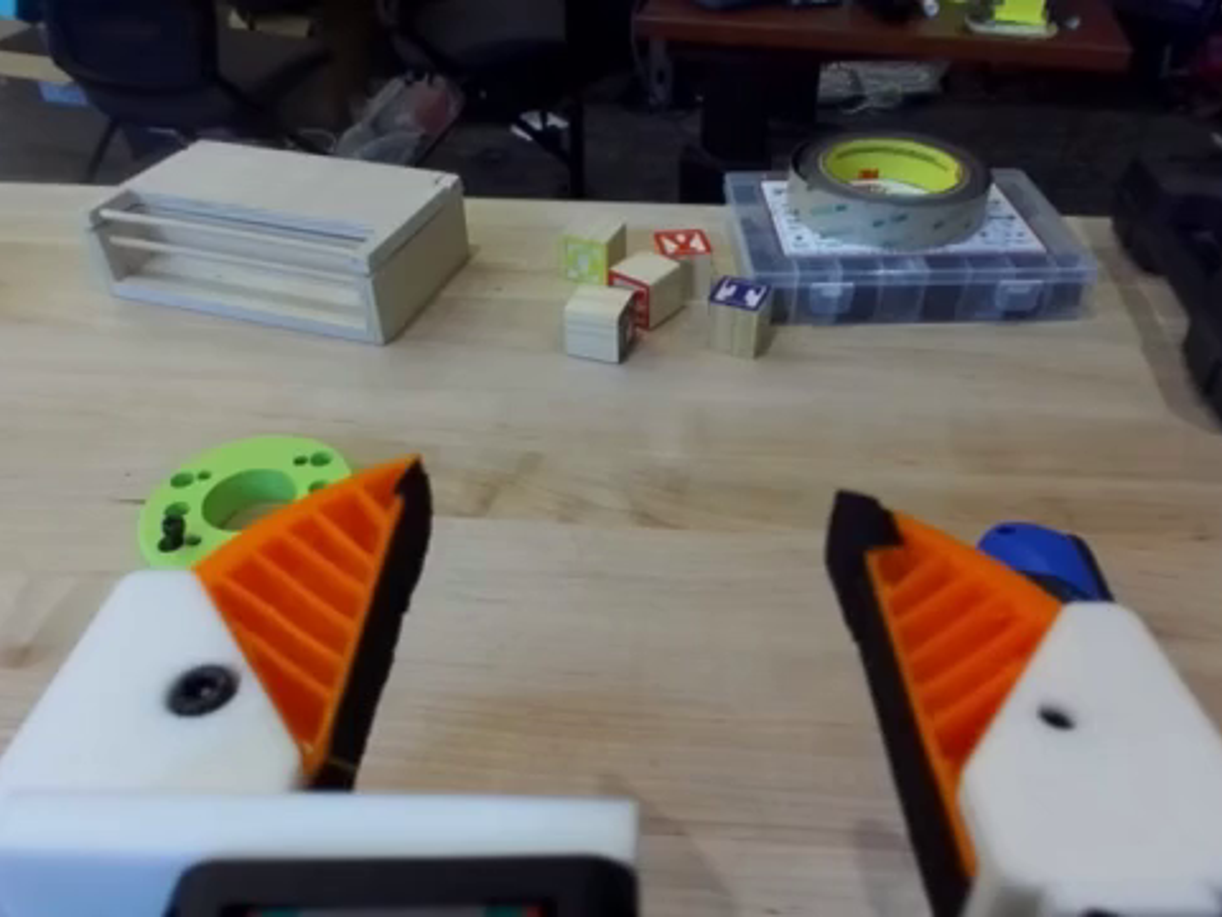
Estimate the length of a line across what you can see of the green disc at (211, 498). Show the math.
Physical span: about 8.1 cm
Edges: (138, 541), (315, 440)
Span in pixels = sqrt((315 - 138)^2 + (541 - 440)^2) = 204 px
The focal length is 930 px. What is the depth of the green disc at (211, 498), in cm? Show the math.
Depth = focal length * physical span / span in pixels = 930 * 8.1 / 204 = 36.9 cm
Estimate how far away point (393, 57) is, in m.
2.95
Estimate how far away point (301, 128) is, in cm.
243.7
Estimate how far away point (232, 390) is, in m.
0.48
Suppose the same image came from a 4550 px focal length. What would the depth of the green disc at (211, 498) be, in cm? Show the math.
Depth = focal length * physical span / span in pixels = 4550 * 8.1 / 204 = 180.7 cm
